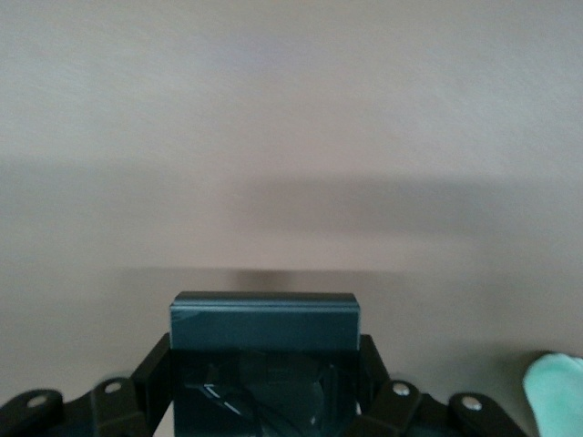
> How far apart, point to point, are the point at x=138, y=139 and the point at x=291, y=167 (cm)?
7.9 centimeters
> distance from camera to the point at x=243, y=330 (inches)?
5.2 inches
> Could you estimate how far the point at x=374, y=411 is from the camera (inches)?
3.8 inches
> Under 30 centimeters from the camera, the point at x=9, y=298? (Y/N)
Y
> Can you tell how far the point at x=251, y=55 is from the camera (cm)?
17.3 centimeters
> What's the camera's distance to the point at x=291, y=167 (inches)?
7.3 inches
